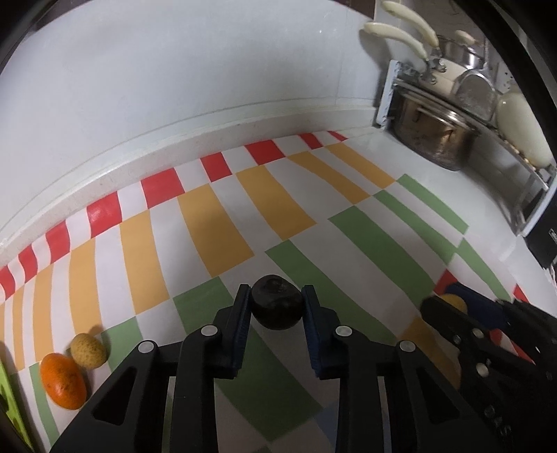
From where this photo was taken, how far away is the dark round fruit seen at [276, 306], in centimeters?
Approx. 10 centimeters.

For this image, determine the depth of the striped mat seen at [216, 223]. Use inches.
Approx. 7 inches.

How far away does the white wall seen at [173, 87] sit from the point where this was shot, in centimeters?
Approx. 17 centimeters.

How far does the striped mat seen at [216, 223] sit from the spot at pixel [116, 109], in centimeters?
Approx. 17 centimeters.

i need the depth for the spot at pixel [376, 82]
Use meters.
Approx. 0.33 meters.

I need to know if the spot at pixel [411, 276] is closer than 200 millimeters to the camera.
Yes.

